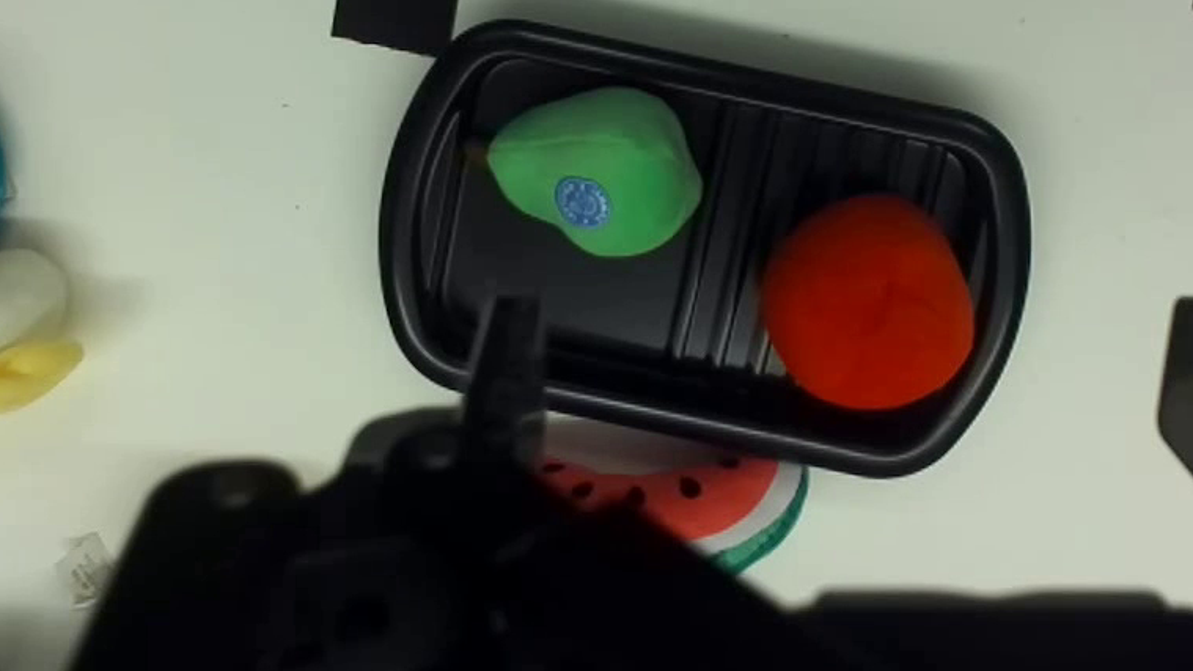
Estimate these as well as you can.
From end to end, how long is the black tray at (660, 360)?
25.8 cm

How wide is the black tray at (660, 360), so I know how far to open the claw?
15.0 cm

